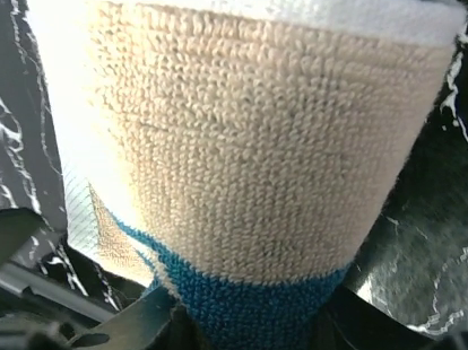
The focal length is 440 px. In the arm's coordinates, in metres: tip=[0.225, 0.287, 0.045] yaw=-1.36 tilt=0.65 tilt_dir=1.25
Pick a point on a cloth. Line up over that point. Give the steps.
Cloth: at (242, 107)
Spot straight below the gripper: (302, 208)
Error right in the picture: about 0.031 m, after correcting for the viewing angle (in raw pixels, the point is left of the landing spot)
Error up in the picture: about 0.075 m
Picture right, in the arm's axes = (cos(yaw), sin(yaw)) = (cos(-1.36), sin(-1.36)) = (0.209, -0.978)
Picture up, in the arm's axes = (-sin(yaw), cos(yaw)) = (0.978, 0.209)
Move = error right * picture right + error up * picture up = 0.031 * (0.209, -0.978) + 0.075 * (0.978, 0.209) = (0.080, -0.015) m
Target = tip + move = (0.225, 0.287) + (0.080, -0.015) = (0.305, 0.272) m
Length of the move = sqrt(0.080^2 + (-0.015)^2) = 0.081 m
Lined up before the move (within 0.02 m)? 0.081 >= 0.02, so no
